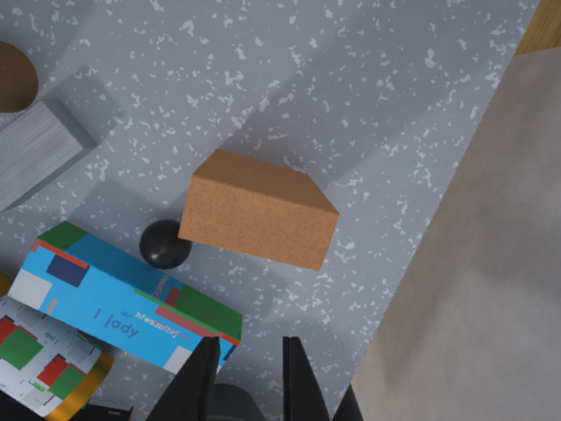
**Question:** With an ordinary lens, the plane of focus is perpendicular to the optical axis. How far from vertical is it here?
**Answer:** around 73°

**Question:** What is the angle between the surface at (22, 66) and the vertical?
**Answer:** around 0°

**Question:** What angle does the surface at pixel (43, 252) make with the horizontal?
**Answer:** around 0°

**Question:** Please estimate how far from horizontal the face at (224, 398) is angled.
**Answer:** around 67°

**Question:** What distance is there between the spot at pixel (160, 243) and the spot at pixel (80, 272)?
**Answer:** around 6.8 centimetres

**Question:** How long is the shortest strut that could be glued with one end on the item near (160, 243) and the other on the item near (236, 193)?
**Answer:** around 3.4 centimetres

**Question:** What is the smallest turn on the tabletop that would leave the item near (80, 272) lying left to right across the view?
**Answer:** around 34°

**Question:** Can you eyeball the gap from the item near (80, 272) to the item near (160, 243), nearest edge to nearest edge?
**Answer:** around 1.5 centimetres

